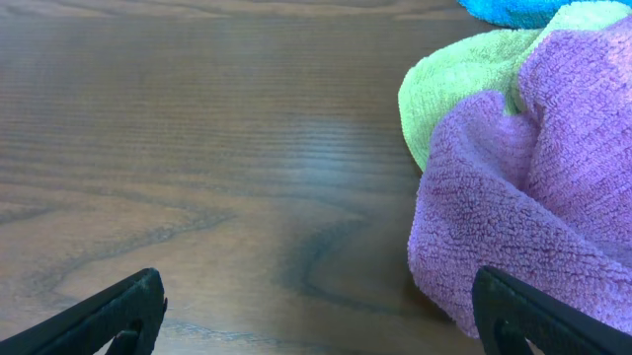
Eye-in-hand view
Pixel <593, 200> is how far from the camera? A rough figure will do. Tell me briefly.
Relative to the camera, pixel <593, 200> sits at a depth of 5 inches.
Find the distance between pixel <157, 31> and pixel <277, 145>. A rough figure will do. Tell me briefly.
From pixel <157, 31> to pixel <277, 145> it is 6 inches.
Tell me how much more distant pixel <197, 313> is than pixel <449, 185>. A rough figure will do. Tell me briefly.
Behind pixel <449, 185>, at a greater camera distance, sits pixel <197, 313>, by 1 inch.
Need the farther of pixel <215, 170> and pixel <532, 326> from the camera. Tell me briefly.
Between pixel <215, 170> and pixel <532, 326>, the object deeper in the scene is pixel <215, 170>.
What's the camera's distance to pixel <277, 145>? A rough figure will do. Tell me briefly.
The camera sees pixel <277, 145> at a depth of 8 inches.
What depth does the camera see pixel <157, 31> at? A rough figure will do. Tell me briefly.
The camera is separated from pixel <157, 31> by 11 inches.
